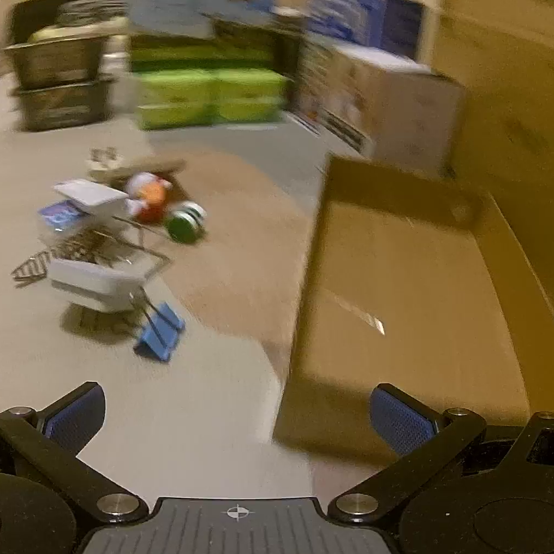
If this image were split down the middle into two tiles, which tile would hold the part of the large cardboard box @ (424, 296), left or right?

Right

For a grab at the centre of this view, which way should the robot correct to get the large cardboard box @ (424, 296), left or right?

Right

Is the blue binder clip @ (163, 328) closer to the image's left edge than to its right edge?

Yes

